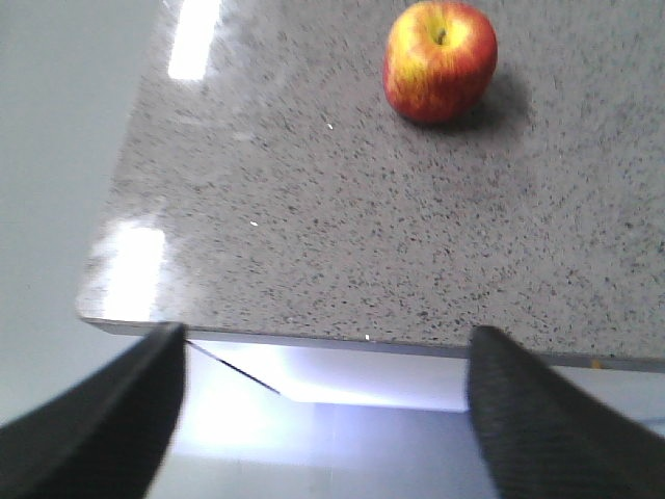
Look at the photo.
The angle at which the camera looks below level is 69 deg.
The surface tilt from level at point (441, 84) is 76 deg.
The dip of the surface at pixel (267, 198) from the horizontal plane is 0 deg.
